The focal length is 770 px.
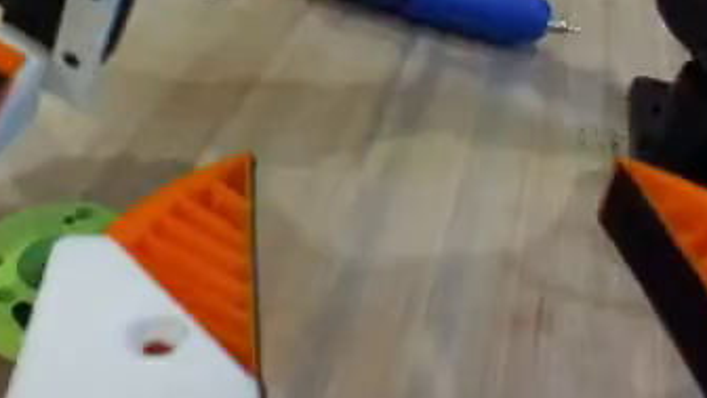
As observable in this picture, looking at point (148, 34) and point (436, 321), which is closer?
point (436, 321)

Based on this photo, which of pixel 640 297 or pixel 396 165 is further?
pixel 396 165

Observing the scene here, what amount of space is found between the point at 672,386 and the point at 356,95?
255 millimetres

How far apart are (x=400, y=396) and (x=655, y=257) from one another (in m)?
0.206

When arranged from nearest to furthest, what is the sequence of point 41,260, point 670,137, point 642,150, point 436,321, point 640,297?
point 41,260 < point 436,321 < point 640,297 < point 670,137 < point 642,150

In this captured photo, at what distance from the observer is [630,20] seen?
673 mm

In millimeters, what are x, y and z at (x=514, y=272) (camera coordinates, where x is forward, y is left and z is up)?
(416, -82, -38)

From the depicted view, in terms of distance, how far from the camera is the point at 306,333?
1.186ft

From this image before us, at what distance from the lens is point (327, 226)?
1.373ft

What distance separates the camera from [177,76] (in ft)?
1.655

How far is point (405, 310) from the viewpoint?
382 mm

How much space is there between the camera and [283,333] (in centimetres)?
35.9

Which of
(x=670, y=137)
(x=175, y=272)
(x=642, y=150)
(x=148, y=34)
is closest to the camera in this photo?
(x=175, y=272)

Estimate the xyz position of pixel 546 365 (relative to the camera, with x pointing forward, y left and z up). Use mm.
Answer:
(373, -87, -76)

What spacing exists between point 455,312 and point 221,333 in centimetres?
27.8

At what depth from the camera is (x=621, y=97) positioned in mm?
571

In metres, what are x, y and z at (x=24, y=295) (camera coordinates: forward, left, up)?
(0.324, 0.144, -0.043)

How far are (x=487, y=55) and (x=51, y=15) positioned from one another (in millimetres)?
380

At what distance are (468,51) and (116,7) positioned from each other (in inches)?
14.27

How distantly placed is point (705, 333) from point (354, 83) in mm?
411

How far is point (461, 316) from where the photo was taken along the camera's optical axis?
38.7 centimetres

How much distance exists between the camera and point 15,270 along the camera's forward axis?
0.333 metres

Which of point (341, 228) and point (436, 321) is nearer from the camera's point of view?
point (436, 321)
